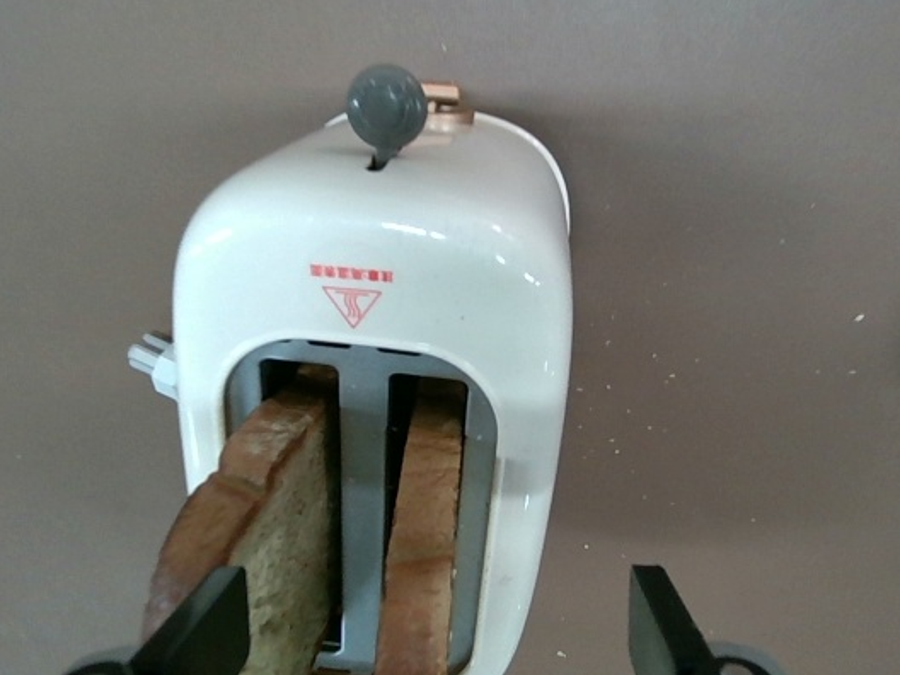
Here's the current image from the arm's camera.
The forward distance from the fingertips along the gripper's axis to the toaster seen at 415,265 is 3 centimeters.
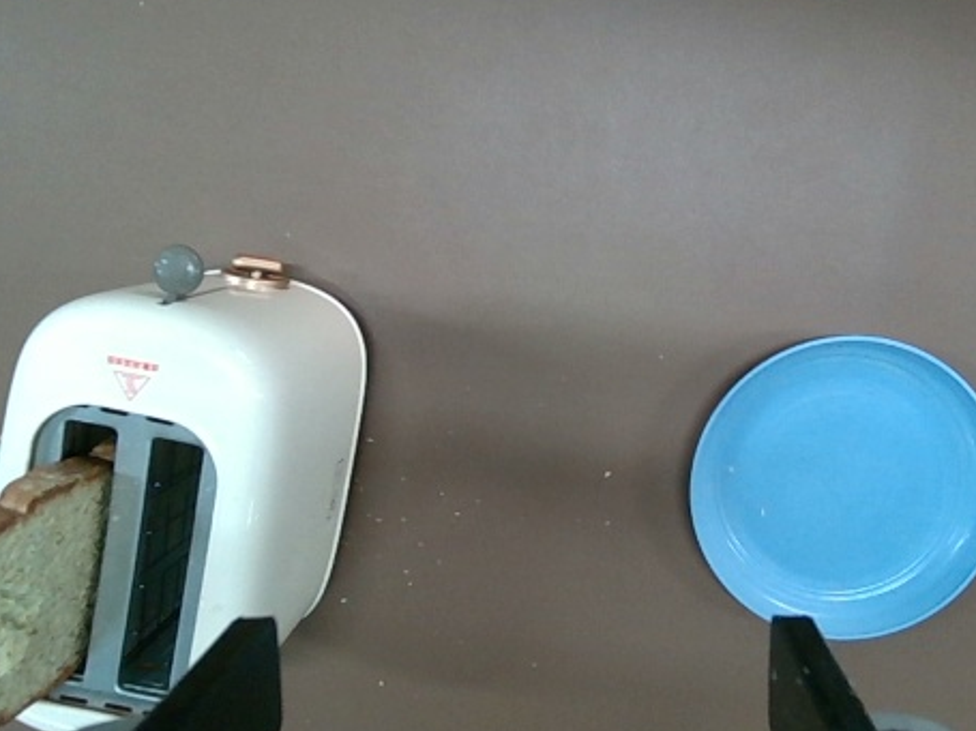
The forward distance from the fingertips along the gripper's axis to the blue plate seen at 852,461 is 37 centimeters.
